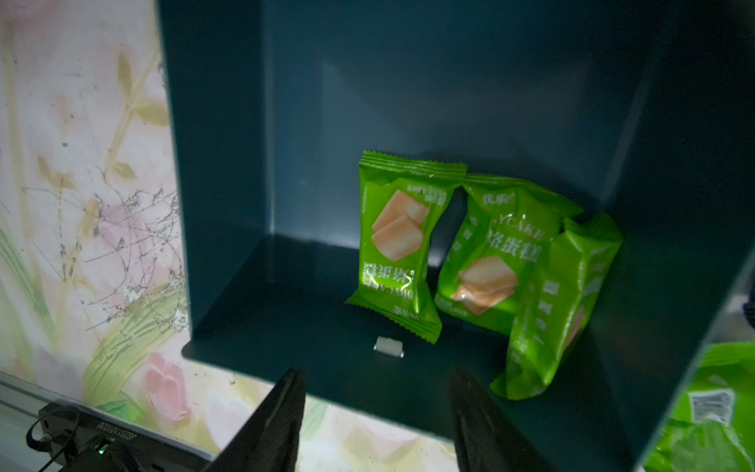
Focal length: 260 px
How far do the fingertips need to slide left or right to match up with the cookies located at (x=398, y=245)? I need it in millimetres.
11mm to the right.

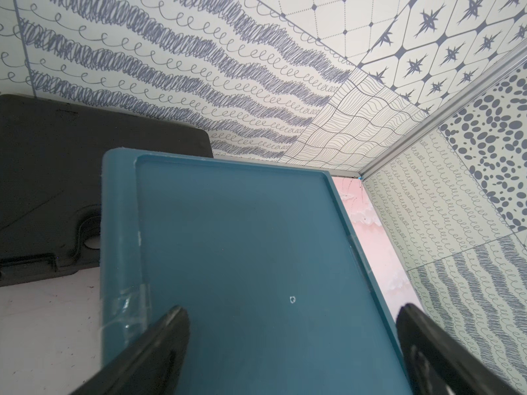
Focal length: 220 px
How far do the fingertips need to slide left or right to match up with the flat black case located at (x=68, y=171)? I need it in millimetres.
245mm to the left.

